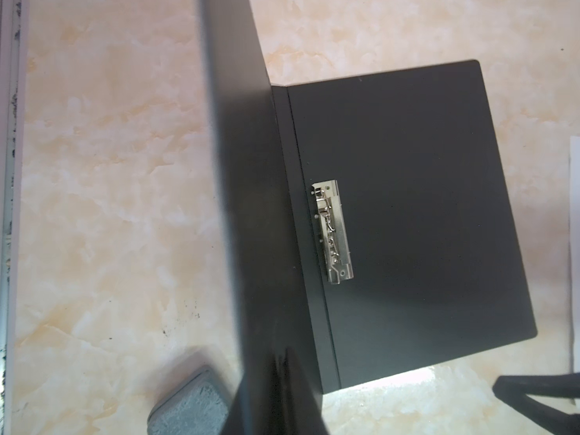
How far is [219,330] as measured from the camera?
0.875ft

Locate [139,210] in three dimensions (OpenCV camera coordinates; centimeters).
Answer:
(-15.4, -0.7, 25.9)

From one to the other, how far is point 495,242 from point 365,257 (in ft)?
0.509

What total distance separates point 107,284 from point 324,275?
0.719 ft

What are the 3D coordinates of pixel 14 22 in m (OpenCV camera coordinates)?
(-0.297, -0.197, 0.260)

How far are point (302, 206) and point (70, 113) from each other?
0.254 metres

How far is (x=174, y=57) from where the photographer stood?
27.1 centimetres

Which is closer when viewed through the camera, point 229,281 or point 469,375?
point 229,281

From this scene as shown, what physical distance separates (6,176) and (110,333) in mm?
194

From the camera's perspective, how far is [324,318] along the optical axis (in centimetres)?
28.2

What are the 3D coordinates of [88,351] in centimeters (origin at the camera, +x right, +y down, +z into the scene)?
(-19.7, 12.1, 24.5)

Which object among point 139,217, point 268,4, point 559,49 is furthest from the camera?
point 559,49

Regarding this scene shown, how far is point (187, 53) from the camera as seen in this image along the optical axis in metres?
0.273

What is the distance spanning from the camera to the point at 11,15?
10.39 inches

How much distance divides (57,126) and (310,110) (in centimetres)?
26.0

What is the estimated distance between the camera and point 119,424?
0.247 metres

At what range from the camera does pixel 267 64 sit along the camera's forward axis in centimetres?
28.7

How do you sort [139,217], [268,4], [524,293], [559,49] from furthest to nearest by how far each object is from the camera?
1. [559,49]
2. [524,293]
3. [268,4]
4. [139,217]

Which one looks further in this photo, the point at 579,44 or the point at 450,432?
the point at 579,44

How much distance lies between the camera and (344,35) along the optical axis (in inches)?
11.94

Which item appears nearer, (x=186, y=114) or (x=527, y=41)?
(x=186, y=114)

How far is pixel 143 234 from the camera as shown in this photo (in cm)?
25.8

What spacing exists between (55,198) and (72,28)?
0.546 ft
